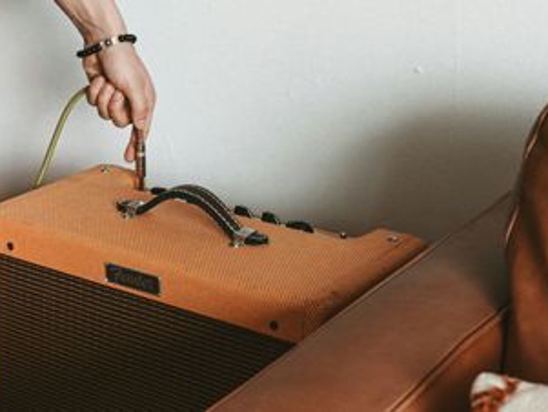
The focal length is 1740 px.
Q1. How long is the amp carry handle at (206, 206) physically?
a) 0.38 m
b) 0.21 m
A1. b)

